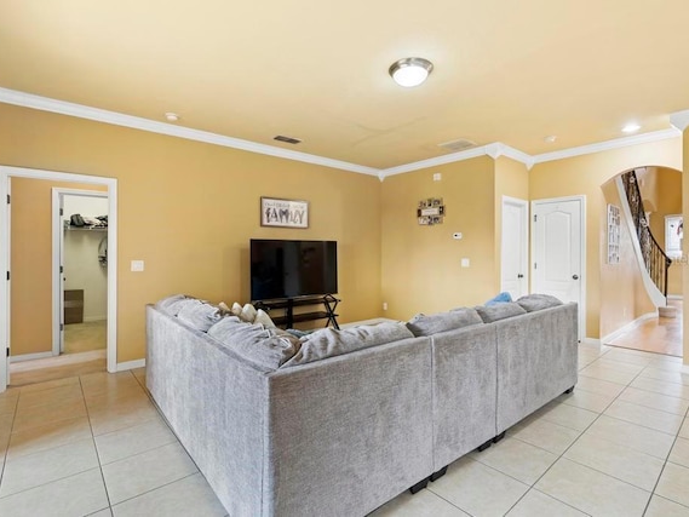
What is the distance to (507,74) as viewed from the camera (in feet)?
9.66

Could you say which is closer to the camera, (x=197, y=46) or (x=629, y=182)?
(x=197, y=46)

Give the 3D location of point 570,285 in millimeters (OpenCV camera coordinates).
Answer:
(3127, 367, 5070)

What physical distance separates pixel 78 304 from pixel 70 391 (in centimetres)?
340

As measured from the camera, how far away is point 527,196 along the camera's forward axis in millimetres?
5444

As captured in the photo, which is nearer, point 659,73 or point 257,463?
point 257,463

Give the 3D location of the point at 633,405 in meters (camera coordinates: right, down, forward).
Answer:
(2.36, 1.20, 2.99)

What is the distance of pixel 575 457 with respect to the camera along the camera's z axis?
7.38 feet

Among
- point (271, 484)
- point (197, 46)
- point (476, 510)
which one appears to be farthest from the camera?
point (197, 46)

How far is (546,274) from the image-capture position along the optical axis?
5.31 meters

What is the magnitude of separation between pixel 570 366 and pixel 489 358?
1353mm

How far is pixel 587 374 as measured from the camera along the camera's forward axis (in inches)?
148

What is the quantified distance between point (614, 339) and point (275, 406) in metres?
5.66

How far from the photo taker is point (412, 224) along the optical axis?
19.4ft

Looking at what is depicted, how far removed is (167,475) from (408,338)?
5.15ft

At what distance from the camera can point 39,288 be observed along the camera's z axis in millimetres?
4521

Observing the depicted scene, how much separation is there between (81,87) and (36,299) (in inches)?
107

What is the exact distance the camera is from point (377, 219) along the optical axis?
6.40 m

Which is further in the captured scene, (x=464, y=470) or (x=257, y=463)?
(x=464, y=470)

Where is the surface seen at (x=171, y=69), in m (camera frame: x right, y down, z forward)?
(-1.35, -1.47, 2.91)

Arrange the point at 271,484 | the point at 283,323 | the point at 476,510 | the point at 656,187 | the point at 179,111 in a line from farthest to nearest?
the point at 656,187 → the point at 283,323 → the point at 179,111 → the point at 476,510 → the point at 271,484

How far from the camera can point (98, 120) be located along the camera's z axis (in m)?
3.78

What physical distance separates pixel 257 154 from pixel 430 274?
304 cm
